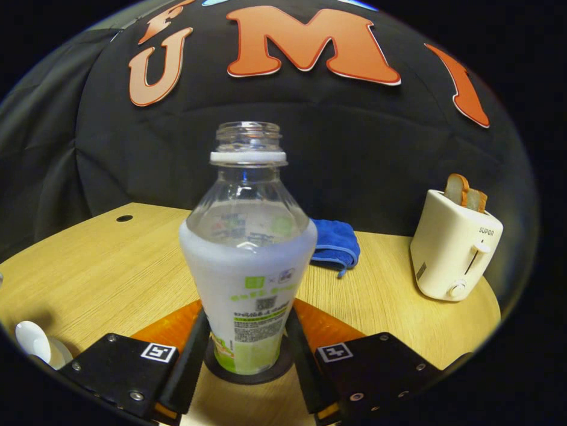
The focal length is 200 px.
- How far from the spot at pixel (233, 72) is the spot at pixel (282, 201)?
1. 8.1 cm
2. 22.3 cm
3. 13.4 cm
4. 36.9 cm
- 4
- which of the spot at pixel (171, 140) and the spot at pixel (233, 72) does the camera see from farther away
1. the spot at pixel (171, 140)
2. the spot at pixel (233, 72)
- 1
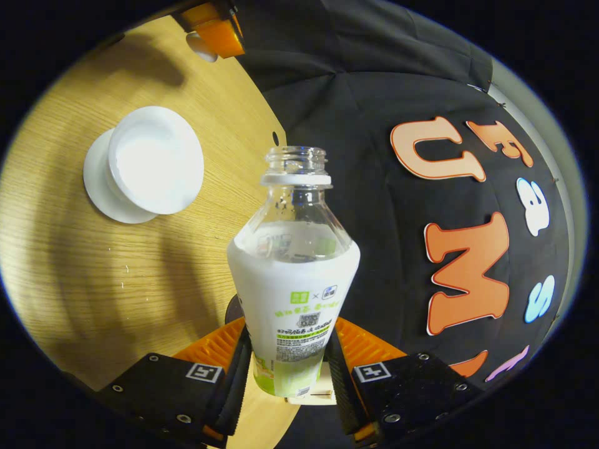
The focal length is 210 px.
- How far from the spot at pixel (263, 366) is the spot at pixel (322, 118)?
1. 32.2 cm
2. 135.0 cm
3. 65.9 cm
4. 276.3 cm
- 3
- which of the spot at pixel (370, 323) and the spot at pixel (209, 372) does the camera see from farther away
1. the spot at pixel (209, 372)
2. the spot at pixel (370, 323)
- 2
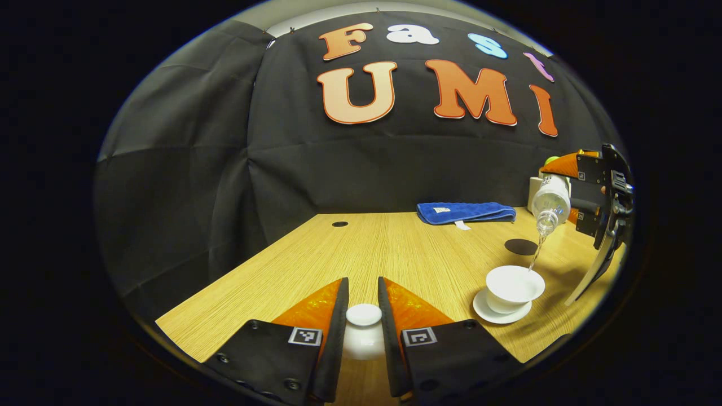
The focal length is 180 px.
- How far from the spot at pixel (452, 117) is the spot at pixel (361, 298)?
1. 480.8 cm
2. 128.6 cm
3. 66.5 cm
4. 248.6 cm
- 3
- which of the spot at pixel (227, 249) and the spot at pixel (431, 180) does the camera see from farther away
1. the spot at pixel (431, 180)
2. the spot at pixel (227, 249)
- 1
